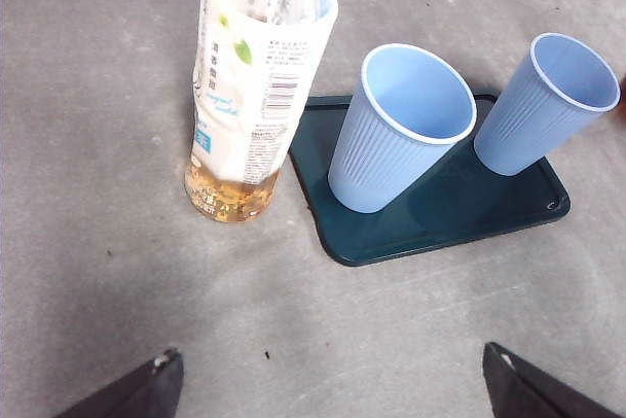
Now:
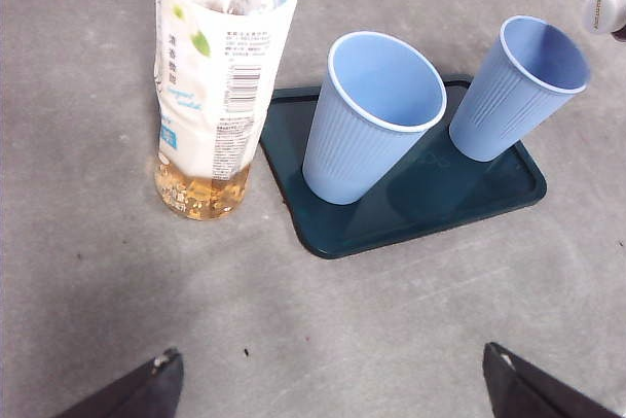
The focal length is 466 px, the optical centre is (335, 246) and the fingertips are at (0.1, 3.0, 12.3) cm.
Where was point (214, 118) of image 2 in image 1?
[249, 124]
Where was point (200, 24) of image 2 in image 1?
[244, 32]
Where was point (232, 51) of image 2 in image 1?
[273, 60]
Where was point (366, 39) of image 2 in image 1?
[399, 51]
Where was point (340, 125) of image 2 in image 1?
[370, 134]
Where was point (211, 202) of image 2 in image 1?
[238, 205]
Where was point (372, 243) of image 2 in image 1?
[394, 252]
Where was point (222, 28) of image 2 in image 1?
[265, 37]
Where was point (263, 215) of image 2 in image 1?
[288, 220]
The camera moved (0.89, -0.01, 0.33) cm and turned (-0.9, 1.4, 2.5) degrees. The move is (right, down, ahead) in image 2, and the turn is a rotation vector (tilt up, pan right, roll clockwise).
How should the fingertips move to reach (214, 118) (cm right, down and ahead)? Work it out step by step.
Match in image 1: (249, 124)
Lens distortion: small
Corrected for the turn = (249, 124) rotated by (0.9, -1.4, -2.5) degrees = (231, 120)
Shift in x = 231 - 214 = 17 px
Pixels from centre = 231 - 335 = -104 px
Depth = (focal length × move right - pixels from centre × move ahead) / shift = (466 × 0.89 - (-104) × 0.33) / 17 = (414.74 - (-34.32)) / 17 = 449.06 / 17 = 26.4 cm
Right of the camera = (x - centre x) × depth / focal length = (214 - 335) × 26.4 / 466 = -6.9 cm
Down from the camera = (y - centre y) × depth / focal length = (118 - 246) × 26.4 / 466 = -7.3 cm
Offset = (right, down, depth) - fingertips = (-6.9, -7.3, 26.4) - (0.1, 3.0, 12.3) = (-7.0, -10.3, 14.1) cm
Between the fingers? no
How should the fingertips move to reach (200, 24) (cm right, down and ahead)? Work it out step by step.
Match in image 1: (244, 32)
Lens distortion: small
Corrected for the turn = (244, 32) rotated by (0.9, -1.4, -2.5) degrees = (222, 26)
Shift in x = 222 - 200 = 22 px
Pixels from centre = 222 - 335 = -113 px
Depth = (focal length × move right - pixels from centre × move ahead) / shift = (466 × 0.89 - (-113) × 0.33) / 22 = (414.74 - (-37.29)) / 22 = 452.03 / 22 = 20.5 cm
Right of the camera ≈ -5.8 cm
Down from the camera ≈ -9.7 cm
Offset = (right, down, depth) - fingertips = (-5.8, -9.7, 20.5) - (0.1, 3.0, 12.3) = (-5.9, -12.7, 8.2) cm
Between the fingers? no
